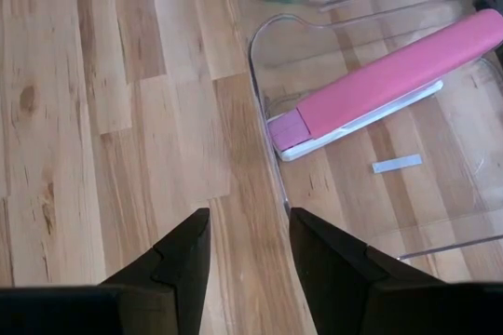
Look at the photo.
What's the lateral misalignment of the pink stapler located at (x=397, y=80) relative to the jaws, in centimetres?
The left/right gap between the gripper fingers and the pink stapler located at (x=397, y=80) measures 11.4 cm right.
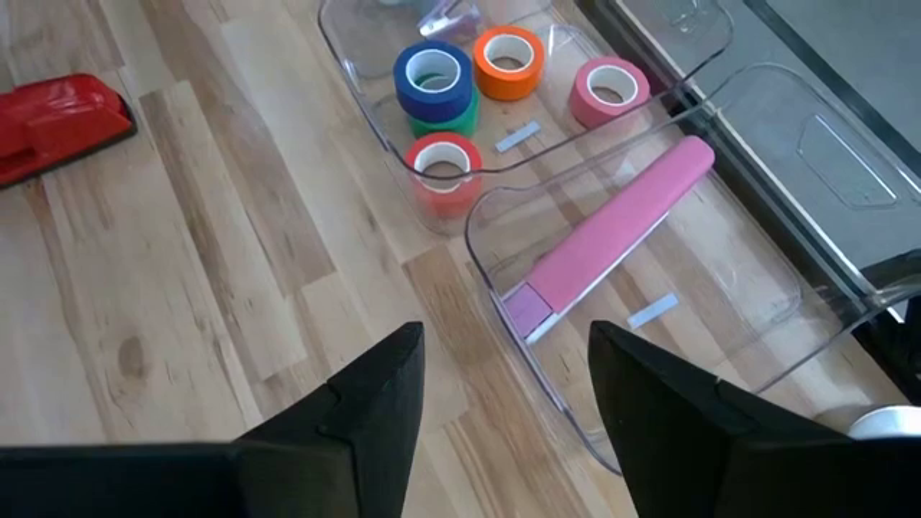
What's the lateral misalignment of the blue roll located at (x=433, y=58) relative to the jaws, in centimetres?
The left/right gap between the gripper fingers and the blue roll located at (x=433, y=58) measures 3.7 cm left.
